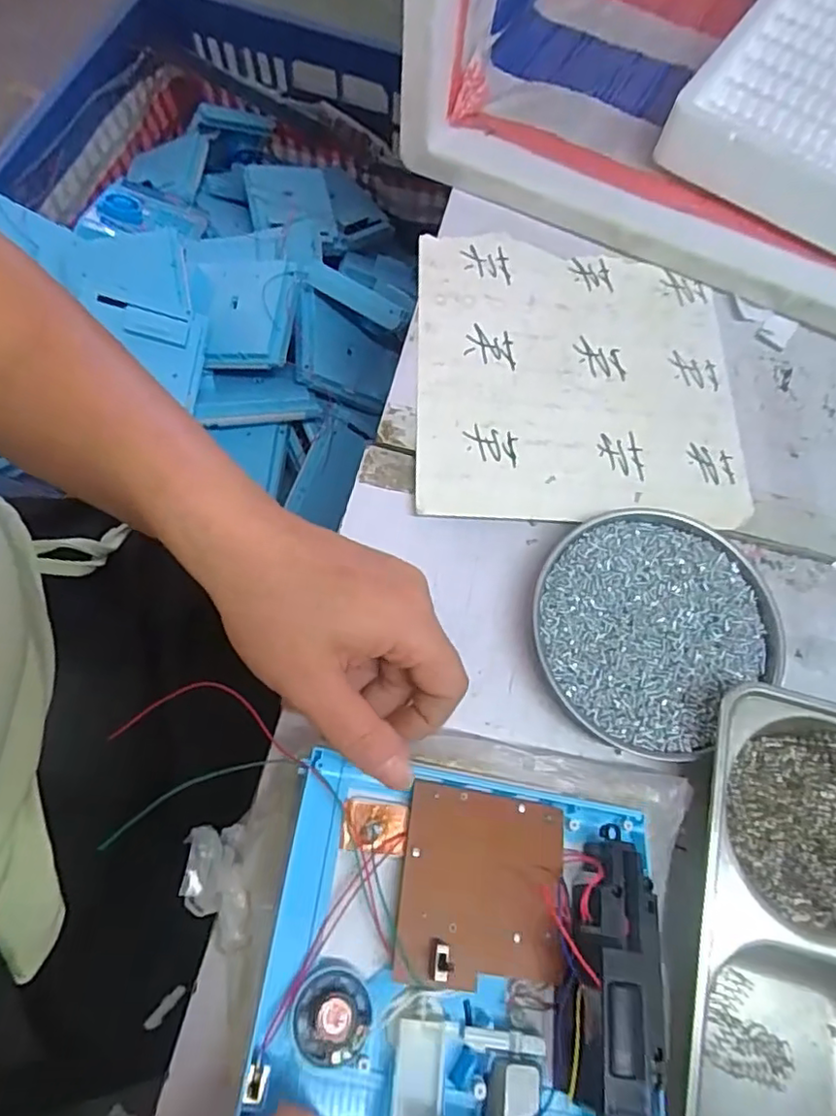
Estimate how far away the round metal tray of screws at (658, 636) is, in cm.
34.5
